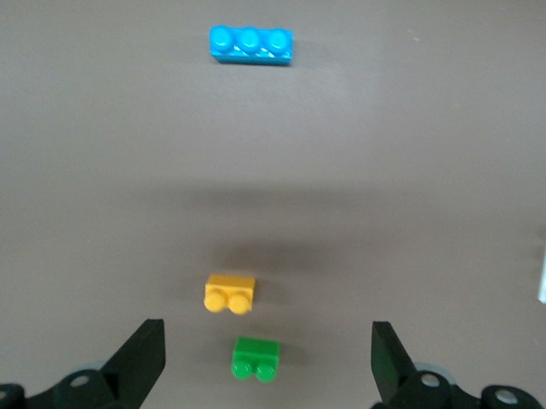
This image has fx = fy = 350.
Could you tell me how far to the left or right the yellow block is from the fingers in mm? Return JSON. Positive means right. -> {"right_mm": -77}
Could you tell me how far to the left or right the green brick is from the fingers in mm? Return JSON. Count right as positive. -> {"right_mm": -40}
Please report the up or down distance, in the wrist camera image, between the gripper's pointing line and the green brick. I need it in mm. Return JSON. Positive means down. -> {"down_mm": 187}
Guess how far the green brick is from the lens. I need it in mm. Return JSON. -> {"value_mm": 481}
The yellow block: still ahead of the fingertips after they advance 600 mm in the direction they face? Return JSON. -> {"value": false}
